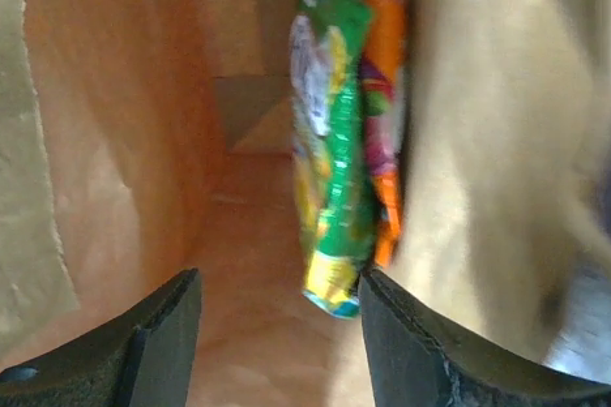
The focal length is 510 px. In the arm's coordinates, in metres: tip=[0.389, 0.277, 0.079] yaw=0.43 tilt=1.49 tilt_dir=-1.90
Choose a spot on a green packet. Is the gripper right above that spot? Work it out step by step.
Green packet: pixel (334, 191)
Where the gripper would land: (519, 255)
Gap right in the image ≈ -0.020 m
Gap up in the image ≈ -0.082 m, after correcting for the viewing angle (in raw pixels, the point is above the landing spot)
Image right, in the arm's axes = (cos(yaw), sin(yaw)) = (cos(0.43), sin(0.43)) = (0.909, 0.417)
Image up, in the arm's axes = (-sin(yaw), cos(yaw)) = (-0.417, 0.909)
Move = gap right · image right + gap up · image up = -0.020 · (0.909, 0.417) + (-0.082) · (-0.417, 0.909) = (0.016, -0.083) m
Goal = tip + move = (0.389, 0.277) + (0.016, -0.083) = (0.405, 0.194) m
Length of the move = √(0.016² + (-0.083)²) = 0.085 m
Lined up (within 0.02 m)? 0.085 ≥ 0.02, so no
